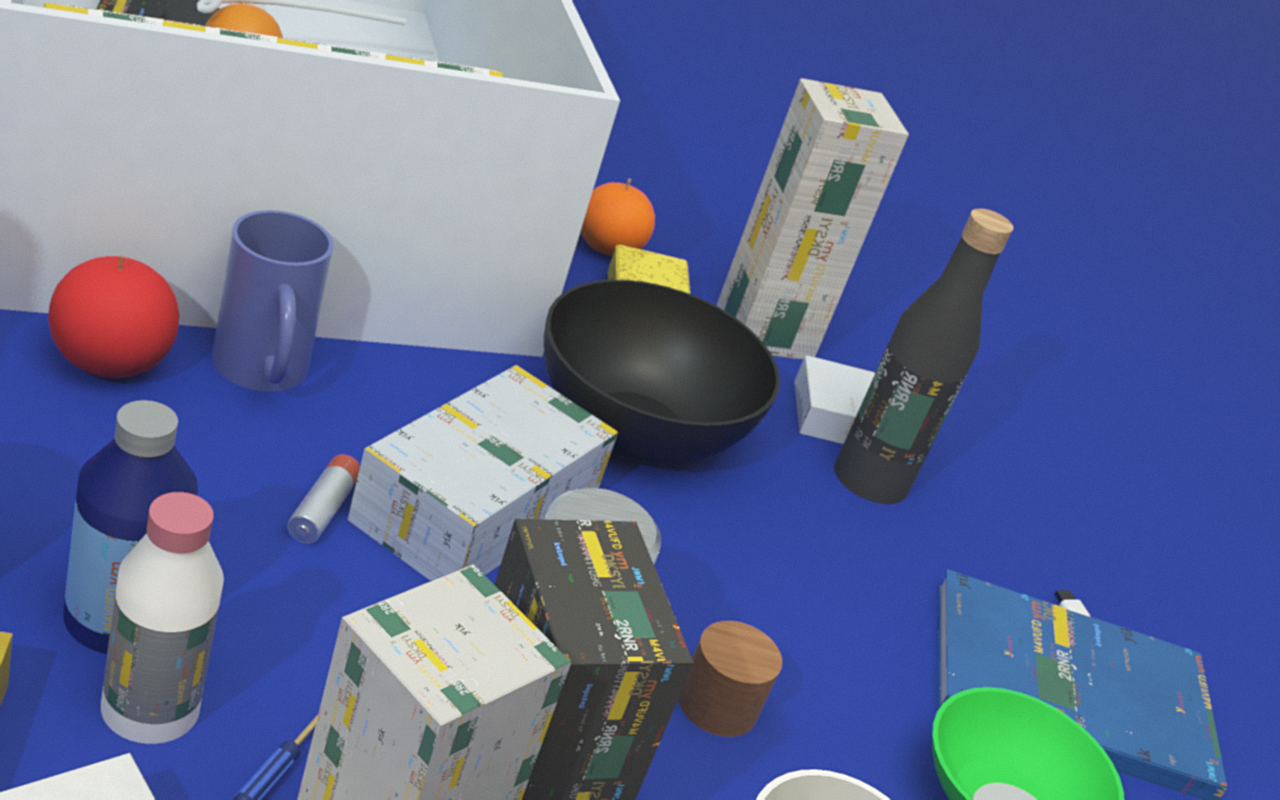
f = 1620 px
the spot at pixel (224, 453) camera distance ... 1.043 m
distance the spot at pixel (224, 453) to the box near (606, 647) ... 0.396 m
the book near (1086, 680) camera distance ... 1.080 m
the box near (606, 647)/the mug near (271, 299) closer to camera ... the box
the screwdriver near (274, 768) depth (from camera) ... 0.840 m
